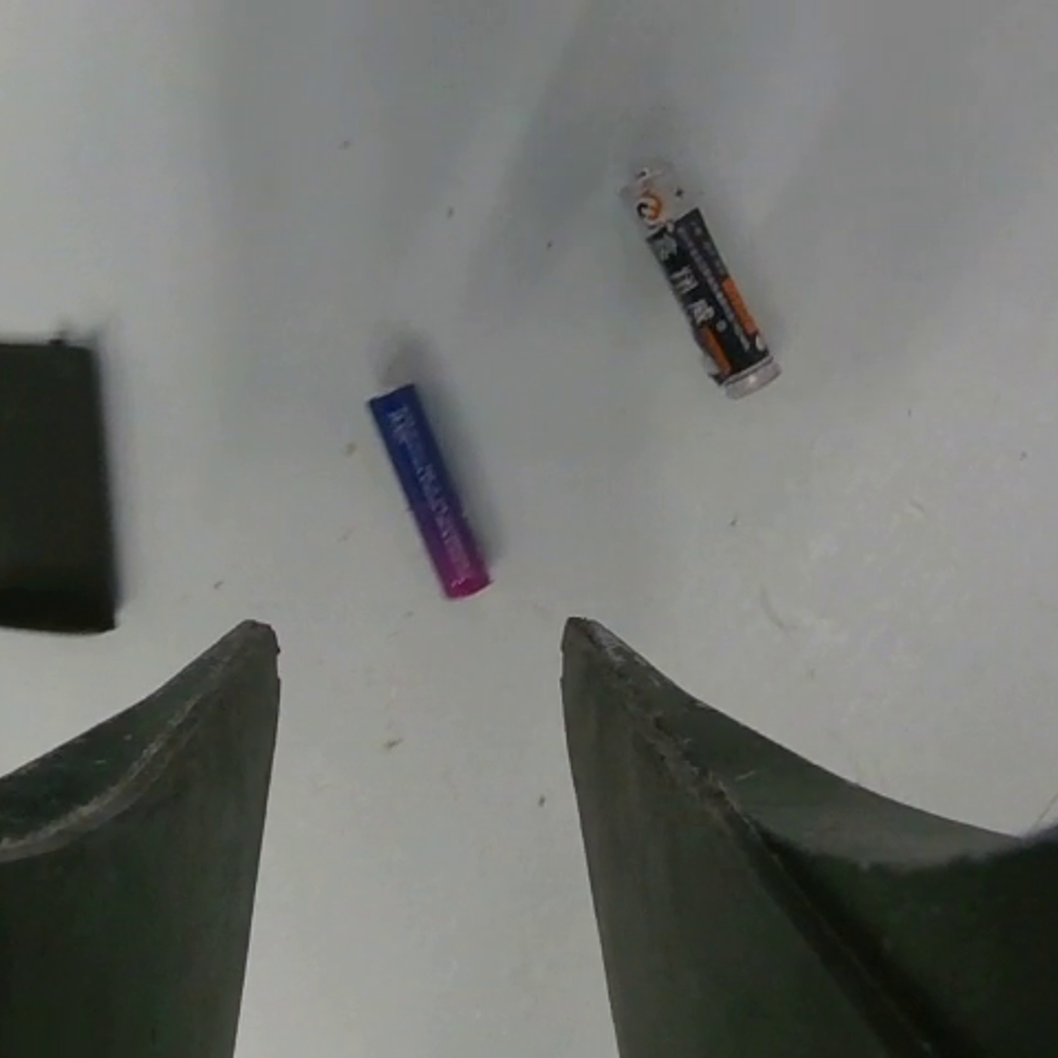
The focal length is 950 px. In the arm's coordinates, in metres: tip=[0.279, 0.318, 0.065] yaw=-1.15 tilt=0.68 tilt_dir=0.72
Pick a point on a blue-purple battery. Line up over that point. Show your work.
Blue-purple battery: pixel (397, 408)
Where the gripper would land: (465, 573)
Gap right in the image ≈ -0.013 m
Gap up in the image ≈ 0.032 m
Image right, in the arm's axes = (cos(yaw), sin(yaw)) = (cos(-1.15), sin(-1.15)) = (0.408, -0.913)
Image up, in the arm's axes = (-sin(yaw), cos(yaw)) = (0.913, 0.408)
Move = gap right · image right + gap up · image up = -0.013 · (0.408, -0.913) + 0.032 · (0.913, 0.408) = (0.024, 0.025) m
Target = tip + move = (0.279, 0.318) + (0.024, 0.025) = (0.303, 0.343) m
Distance to move = √(0.024² + 0.025²) = 0.035 m
Lined up already (within 0.02 m)? 0.035 ≥ 0.02, so no
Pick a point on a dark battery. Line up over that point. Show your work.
Dark battery: pixel (735, 353)
Where the gripper would land: (465, 573)
Gap right in the image ≈ 0.047 m
Gap up in the image ≈ 0.044 m
Image right, in the arm's axes = (cos(yaw), sin(yaw)) = (cos(-1.15), sin(-1.15)) = (0.408, -0.913)
Image up, in the arm's axes = (-sin(yaw), cos(yaw)) = (0.913, 0.408)
Move = gap right · image right + gap up · image up = 0.047 · (0.408, -0.913) + 0.044 · (0.913, 0.408) = (0.059, -0.025) m
Target = tip + move = (0.279, 0.318) + (0.059, -0.025) = (0.338, 0.293) m
Distance to move = √(0.059² + (-0.025)²) = 0.064 m
Lined up already (within 0.02 m)? 0.064 ≥ 0.02, so no
